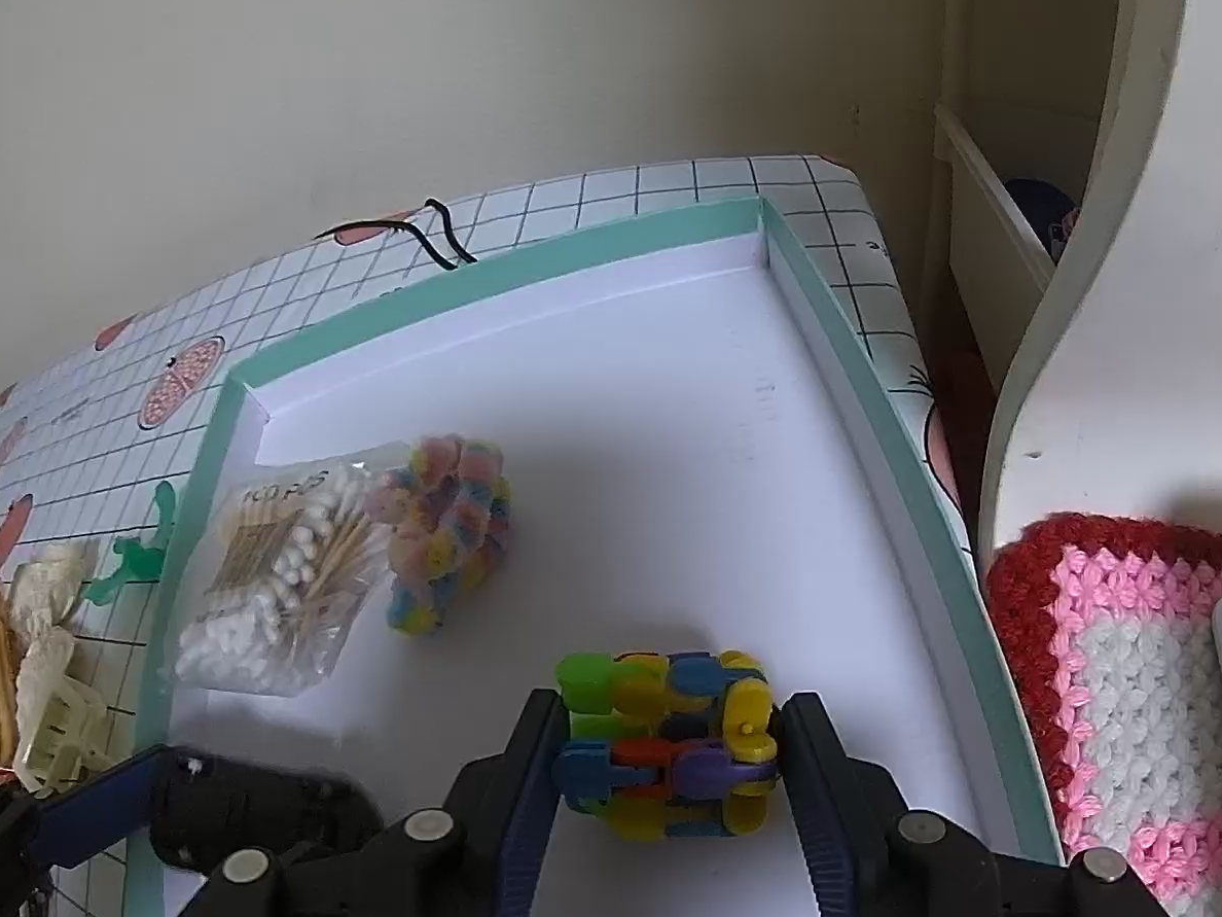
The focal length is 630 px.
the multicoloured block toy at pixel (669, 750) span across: 37 mm
